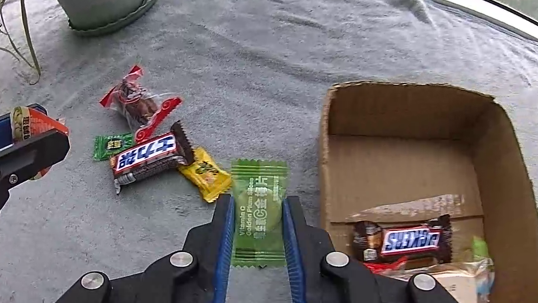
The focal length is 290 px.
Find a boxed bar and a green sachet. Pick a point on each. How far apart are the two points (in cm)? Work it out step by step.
Boxed bar: at (404, 240), depth ≈ 17.6 cm
Green sachet: at (259, 210), depth ≈ 12.3 cm
Difference in the image plane ≈ 11.3 cm
Depth difference = 17.6 − 12.3 = 5.3 cm
Total distance = √(difference in the image plane² + depth difference²) = √(11.3² + 5.3²) = 12.5 cm
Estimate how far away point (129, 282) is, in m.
0.067
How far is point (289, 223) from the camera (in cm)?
10.0
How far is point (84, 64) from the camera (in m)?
0.321
